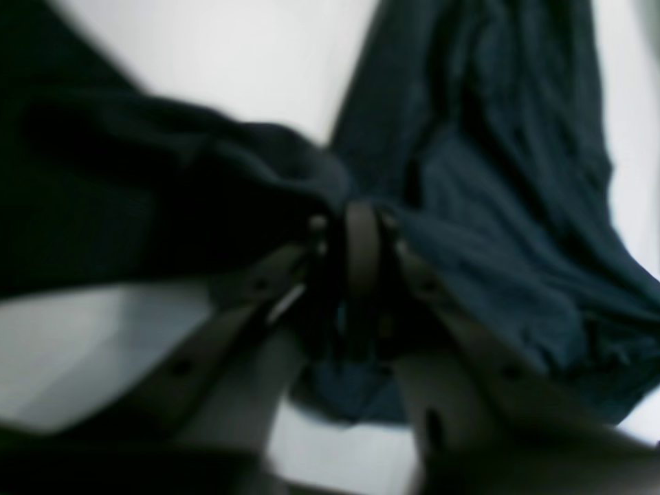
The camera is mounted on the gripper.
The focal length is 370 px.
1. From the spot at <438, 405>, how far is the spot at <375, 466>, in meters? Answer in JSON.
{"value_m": 0.180}
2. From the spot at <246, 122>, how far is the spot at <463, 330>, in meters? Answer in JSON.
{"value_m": 0.118}
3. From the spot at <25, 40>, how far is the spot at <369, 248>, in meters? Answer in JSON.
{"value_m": 0.121}
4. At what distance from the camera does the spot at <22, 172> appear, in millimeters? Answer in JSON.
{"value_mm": 113}
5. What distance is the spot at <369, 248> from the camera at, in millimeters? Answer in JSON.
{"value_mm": 103}
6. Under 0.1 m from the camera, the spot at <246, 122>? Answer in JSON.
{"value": false}
